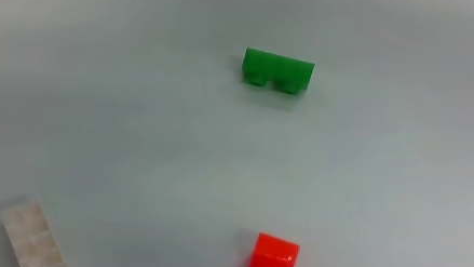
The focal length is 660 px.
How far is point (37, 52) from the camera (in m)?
0.33
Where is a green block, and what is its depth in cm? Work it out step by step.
Pixel: (289, 74)
Opposite edges: (242, 64), (308, 80)
Span in pixels = sqrt((308 - 242)^2 + (80 - 64)^2) = 68 px
Real span ≈ 3.1 cm
Distance from the camera = focal length * real span / span in pixels = 660 * 3.1 / 68 = 30.1 cm
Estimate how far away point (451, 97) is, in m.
0.31
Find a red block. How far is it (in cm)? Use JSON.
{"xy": [273, 259], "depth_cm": 24.4}
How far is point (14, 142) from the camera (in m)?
0.29
